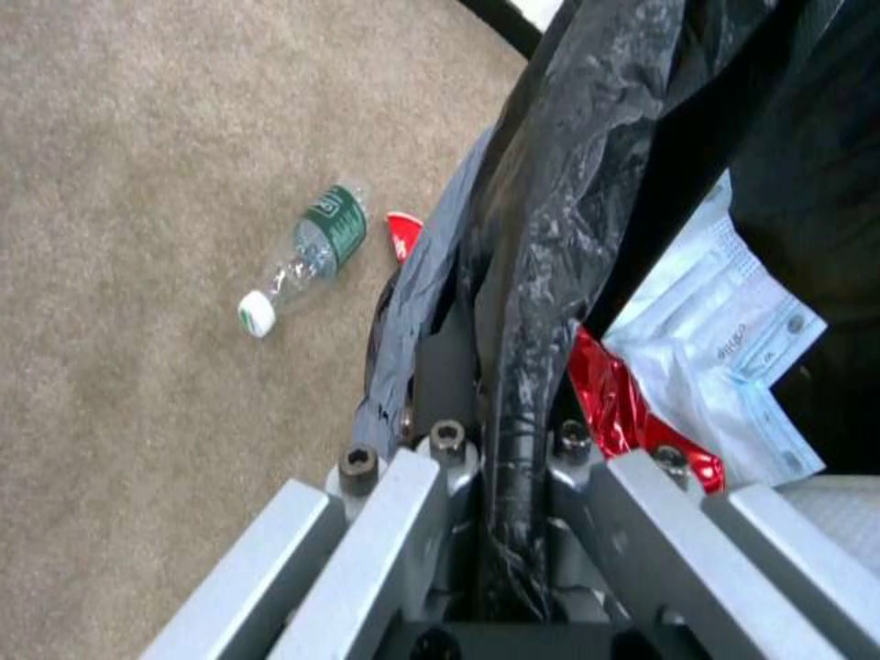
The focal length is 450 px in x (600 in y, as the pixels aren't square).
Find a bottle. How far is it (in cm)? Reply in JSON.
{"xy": [328, 232], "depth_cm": 46.3}
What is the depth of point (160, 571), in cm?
35.5
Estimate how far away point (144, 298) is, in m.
0.411
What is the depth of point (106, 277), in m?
0.400
